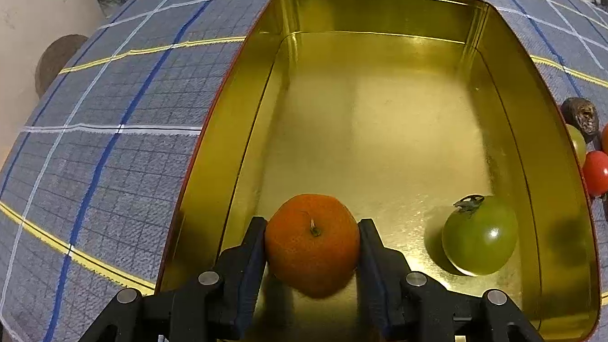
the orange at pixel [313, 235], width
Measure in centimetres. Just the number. 3.6
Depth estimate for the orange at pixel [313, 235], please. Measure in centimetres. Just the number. 9.8
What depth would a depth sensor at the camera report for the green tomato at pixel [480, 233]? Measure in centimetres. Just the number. 9.7
